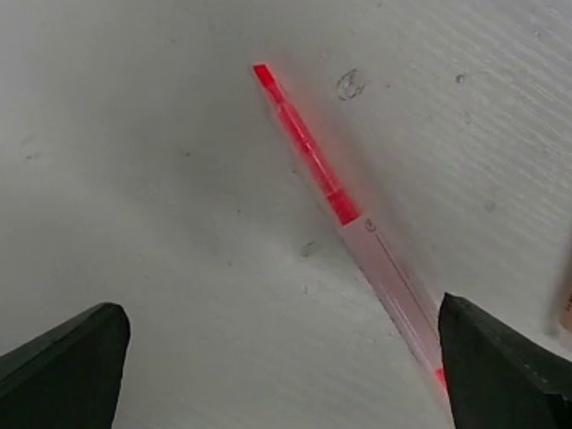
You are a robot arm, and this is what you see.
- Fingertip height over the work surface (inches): 1.1
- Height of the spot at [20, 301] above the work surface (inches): 0.0
